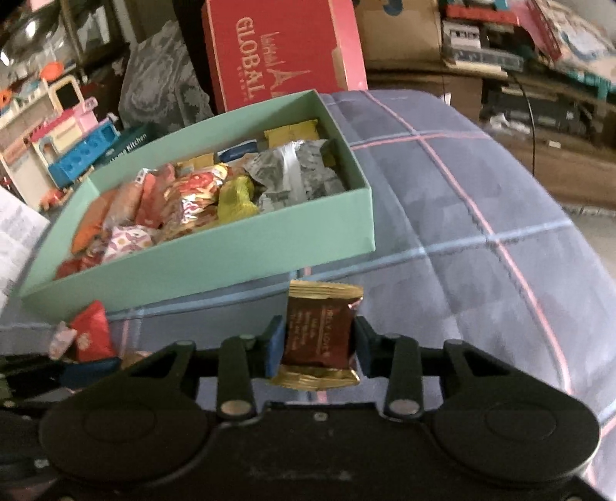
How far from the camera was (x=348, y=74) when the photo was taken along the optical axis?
0.514 metres

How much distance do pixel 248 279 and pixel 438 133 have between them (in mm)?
288

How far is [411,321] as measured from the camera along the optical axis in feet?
0.557

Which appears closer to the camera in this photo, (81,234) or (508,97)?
(81,234)

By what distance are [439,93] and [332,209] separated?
0.602 metres

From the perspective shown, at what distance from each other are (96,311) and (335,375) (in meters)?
0.222

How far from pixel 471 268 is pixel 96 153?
109.7cm

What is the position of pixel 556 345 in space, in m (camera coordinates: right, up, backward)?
(0.156, -0.060, -0.133)

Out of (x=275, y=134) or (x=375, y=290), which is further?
(x=275, y=134)

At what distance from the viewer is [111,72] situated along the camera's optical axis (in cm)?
88.1

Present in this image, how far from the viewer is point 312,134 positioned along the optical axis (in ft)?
1.006

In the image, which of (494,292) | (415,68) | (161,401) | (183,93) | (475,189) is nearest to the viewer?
(161,401)

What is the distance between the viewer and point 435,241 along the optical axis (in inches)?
8.15

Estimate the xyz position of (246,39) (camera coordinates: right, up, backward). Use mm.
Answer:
(-161, 470, -483)

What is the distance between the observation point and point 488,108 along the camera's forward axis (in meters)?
0.638

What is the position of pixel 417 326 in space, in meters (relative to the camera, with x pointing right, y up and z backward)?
(0.061, -0.045, -0.166)

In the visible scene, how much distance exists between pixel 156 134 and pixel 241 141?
33.89 inches

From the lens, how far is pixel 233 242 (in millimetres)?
185

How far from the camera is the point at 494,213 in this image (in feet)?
0.722

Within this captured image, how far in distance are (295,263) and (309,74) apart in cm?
49.3

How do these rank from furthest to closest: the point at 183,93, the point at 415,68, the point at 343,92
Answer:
the point at 183,93 > the point at 415,68 > the point at 343,92

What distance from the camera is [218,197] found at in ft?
0.789

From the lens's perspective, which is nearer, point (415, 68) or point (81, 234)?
point (81, 234)
